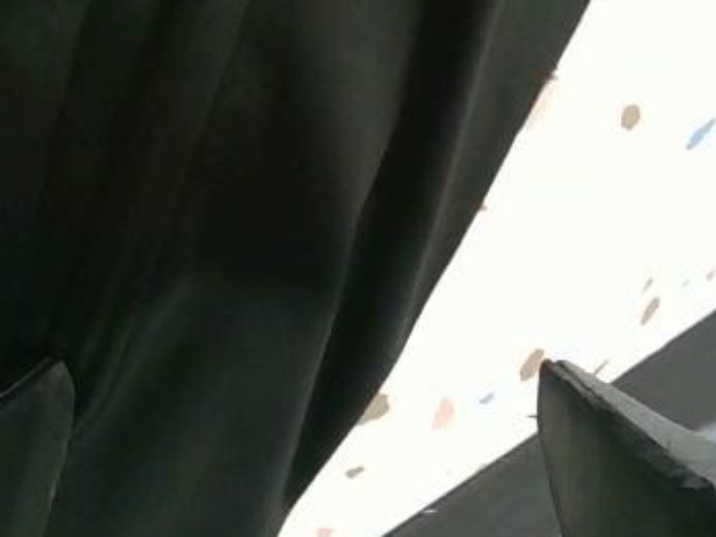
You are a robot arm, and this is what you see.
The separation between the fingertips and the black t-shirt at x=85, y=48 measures 0.07 metres.
